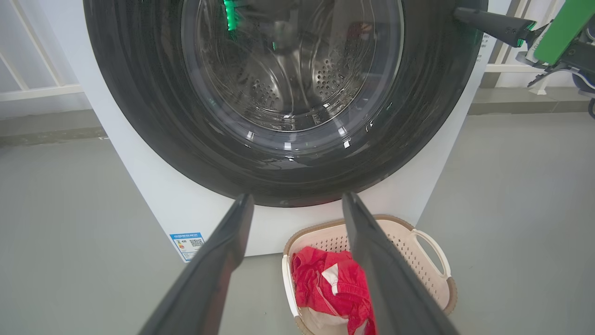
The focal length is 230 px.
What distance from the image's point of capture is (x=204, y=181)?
0.347 metres

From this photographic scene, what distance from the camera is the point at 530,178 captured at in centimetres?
75.5

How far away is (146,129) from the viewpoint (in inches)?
11.29

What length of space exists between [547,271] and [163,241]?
0.934 metres

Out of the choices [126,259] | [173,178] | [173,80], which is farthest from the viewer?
[126,259]

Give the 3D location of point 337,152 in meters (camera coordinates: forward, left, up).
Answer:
(0.370, -0.065, 0.015)

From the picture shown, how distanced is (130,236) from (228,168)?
47.7cm

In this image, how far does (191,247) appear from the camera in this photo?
49.1cm

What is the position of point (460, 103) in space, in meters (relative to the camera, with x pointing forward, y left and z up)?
(0.347, -0.254, 0.092)

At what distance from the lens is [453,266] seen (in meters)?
0.516

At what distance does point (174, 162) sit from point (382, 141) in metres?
0.306

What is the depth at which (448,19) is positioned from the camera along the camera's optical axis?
24.8cm

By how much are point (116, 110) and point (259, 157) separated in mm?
201

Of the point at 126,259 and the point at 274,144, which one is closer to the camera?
the point at 274,144

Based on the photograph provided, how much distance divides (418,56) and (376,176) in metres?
0.177

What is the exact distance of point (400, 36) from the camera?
0.271 metres

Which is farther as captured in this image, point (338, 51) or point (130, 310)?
point (130, 310)

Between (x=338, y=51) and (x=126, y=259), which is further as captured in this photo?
(x=126, y=259)

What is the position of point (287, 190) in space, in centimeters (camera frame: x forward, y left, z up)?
(37.8, 1.5, -4.8)

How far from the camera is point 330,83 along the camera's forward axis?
1.091ft

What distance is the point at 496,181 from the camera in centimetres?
75.1

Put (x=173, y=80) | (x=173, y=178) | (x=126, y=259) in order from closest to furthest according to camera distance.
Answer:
(x=173, y=80) < (x=173, y=178) < (x=126, y=259)
